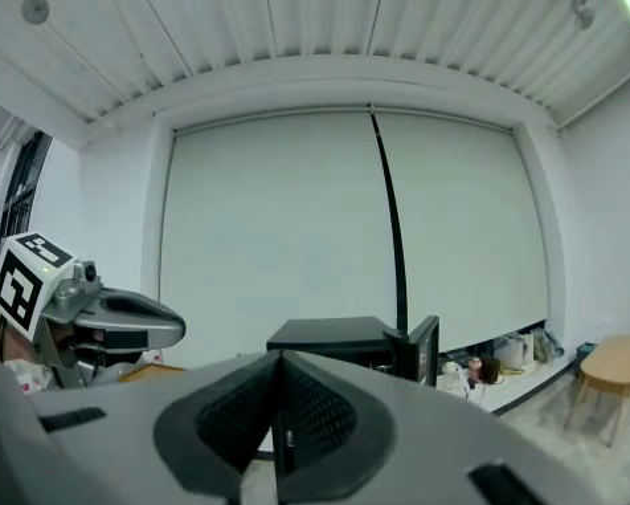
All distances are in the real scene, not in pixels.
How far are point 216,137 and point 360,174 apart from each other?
1.227 meters

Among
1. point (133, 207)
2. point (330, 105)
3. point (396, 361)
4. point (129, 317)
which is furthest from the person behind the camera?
point (330, 105)

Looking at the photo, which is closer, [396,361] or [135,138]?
[396,361]

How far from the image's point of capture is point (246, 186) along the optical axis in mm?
1382

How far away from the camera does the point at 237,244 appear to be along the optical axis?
1322 mm

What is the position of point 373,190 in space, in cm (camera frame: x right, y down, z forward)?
(44.4, -45.9, 145.7)

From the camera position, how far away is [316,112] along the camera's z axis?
59.28 inches

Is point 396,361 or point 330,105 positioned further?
point 330,105

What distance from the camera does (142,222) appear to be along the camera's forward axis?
43.42 inches

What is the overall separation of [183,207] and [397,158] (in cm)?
174.3

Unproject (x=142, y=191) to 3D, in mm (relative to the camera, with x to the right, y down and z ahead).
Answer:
(-1282, -474, 1132)

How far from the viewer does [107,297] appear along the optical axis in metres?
0.145

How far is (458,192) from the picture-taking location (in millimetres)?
1511

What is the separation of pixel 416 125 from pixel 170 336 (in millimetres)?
2147

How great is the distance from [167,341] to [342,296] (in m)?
1.247

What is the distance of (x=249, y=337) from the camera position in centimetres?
125.0

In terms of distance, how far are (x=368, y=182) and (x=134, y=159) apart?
1921 millimetres

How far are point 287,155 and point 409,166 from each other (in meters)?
0.970

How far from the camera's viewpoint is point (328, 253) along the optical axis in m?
1.368

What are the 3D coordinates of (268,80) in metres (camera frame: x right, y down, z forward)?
(-0.319, -1.369, 1.264)

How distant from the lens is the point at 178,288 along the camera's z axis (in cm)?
124.2

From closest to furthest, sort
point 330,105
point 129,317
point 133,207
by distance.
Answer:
point 129,317
point 133,207
point 330,105

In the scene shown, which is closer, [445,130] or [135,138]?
[135,138]
